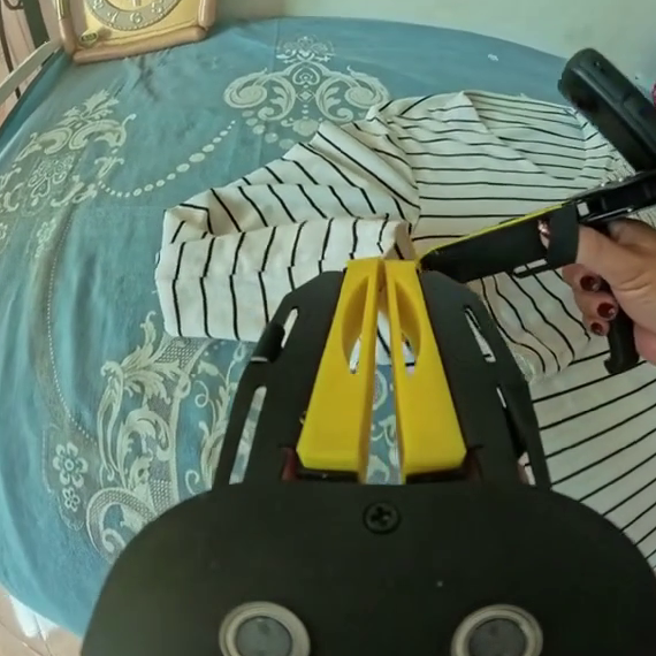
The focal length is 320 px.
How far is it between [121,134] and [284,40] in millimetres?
395

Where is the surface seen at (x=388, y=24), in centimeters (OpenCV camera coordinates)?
(11.9, -73.0, 55.3)

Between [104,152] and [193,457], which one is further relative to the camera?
[104,152]

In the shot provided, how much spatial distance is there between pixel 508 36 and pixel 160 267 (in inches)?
40.00

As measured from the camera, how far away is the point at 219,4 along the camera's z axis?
53.0 centimetres

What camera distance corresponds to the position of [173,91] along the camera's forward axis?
463 mm

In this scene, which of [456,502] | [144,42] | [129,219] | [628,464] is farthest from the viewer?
[144,42]

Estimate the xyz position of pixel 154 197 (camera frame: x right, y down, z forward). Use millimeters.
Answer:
(-234, -160, 376)

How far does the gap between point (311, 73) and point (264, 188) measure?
1.079ft

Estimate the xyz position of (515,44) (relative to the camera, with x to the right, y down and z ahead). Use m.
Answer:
(0.489, -0.764, 0.555)

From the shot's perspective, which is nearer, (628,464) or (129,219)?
(628,464)

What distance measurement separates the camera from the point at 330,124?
0.360m

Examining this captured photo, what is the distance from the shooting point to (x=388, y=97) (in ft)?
1.458

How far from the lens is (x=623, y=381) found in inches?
10.77

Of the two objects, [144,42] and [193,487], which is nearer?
[193,487]

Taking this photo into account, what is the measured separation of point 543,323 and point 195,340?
0.360 m

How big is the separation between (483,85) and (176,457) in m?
0.758

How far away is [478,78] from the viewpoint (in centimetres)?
47.5

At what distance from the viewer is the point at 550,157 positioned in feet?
1.322

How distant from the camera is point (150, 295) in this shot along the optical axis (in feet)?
1.076

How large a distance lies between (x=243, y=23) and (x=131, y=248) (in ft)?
2.175

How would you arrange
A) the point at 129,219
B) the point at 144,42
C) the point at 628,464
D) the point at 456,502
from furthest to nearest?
the point at 144,42 > the point at 129,219 > the point at 628,464 > the point at 456,502

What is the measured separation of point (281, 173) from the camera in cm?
35.3
